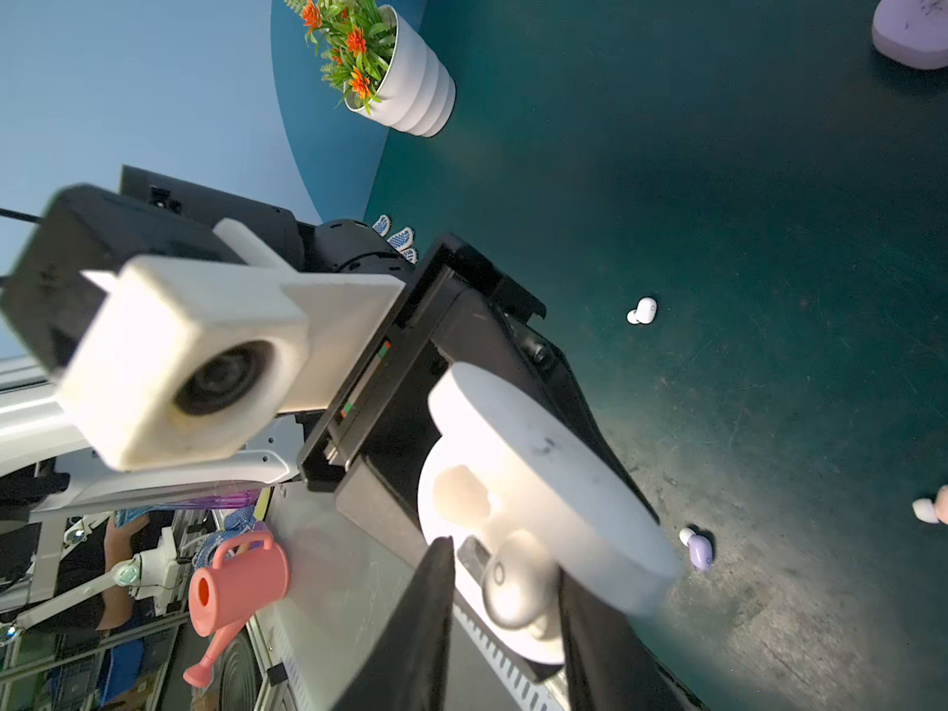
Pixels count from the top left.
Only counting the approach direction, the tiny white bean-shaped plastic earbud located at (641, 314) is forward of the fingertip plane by 26 centimetres.
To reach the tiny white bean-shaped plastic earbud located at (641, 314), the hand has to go right.
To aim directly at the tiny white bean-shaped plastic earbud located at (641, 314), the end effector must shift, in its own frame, down.
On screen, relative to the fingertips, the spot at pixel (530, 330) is higher.
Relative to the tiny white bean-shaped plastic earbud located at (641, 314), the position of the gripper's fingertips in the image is lower.
